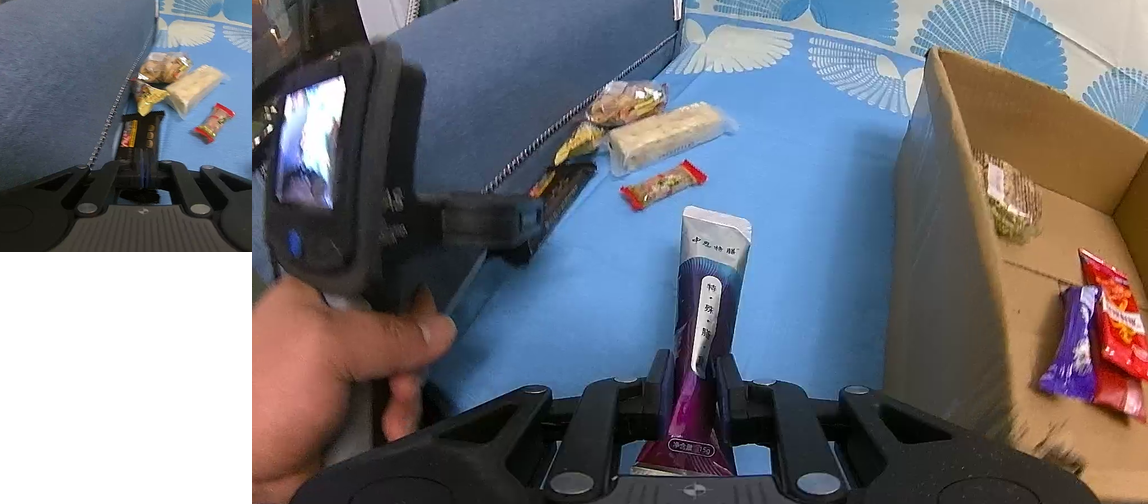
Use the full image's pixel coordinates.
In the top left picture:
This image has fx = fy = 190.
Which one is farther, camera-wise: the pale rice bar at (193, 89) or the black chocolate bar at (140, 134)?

It would be the pale rice bar.

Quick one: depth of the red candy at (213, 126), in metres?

0.221 m, roughly.

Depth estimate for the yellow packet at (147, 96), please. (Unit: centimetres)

It's 23.1 cm away.

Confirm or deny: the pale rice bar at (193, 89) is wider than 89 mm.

No.

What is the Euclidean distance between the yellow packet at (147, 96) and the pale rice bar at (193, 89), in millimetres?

Just about 69 mm.

